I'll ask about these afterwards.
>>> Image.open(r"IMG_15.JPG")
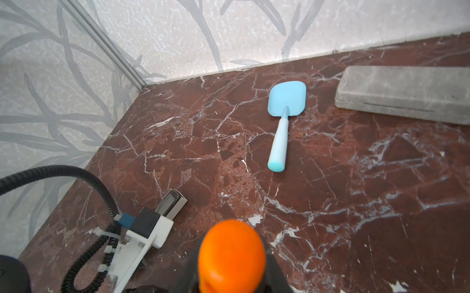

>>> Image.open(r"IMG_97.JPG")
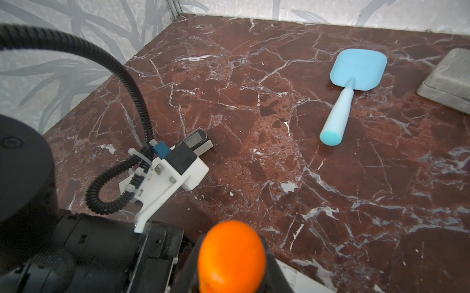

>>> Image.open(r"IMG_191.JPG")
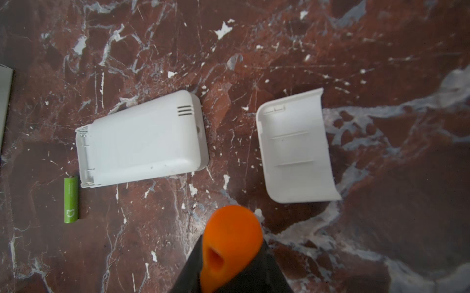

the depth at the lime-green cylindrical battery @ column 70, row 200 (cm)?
16.4 cm
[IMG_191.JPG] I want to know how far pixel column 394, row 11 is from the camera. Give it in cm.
8.6 cm
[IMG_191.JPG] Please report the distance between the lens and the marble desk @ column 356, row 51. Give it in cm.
9.1 cm
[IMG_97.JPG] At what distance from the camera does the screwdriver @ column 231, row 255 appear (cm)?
6.1 cm
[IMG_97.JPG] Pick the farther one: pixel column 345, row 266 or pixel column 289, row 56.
pixel column 289, row 56
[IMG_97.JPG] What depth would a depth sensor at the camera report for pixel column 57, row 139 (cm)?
38.2 cm
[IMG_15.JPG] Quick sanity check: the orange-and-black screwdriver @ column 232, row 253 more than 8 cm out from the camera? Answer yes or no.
no
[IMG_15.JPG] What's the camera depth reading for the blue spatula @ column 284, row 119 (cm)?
30.8 cm
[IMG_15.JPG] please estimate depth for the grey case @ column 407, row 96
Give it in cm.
22.8 cm
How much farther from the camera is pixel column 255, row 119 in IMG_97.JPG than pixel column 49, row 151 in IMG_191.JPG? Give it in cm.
10.0 cm
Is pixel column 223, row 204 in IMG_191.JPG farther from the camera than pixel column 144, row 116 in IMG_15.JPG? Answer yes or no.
no
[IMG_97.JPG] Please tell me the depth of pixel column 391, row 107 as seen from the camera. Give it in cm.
24.4 cm
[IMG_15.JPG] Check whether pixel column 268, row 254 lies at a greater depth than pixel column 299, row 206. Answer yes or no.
no
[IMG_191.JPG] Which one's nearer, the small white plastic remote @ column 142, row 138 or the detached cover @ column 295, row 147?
the detached cover
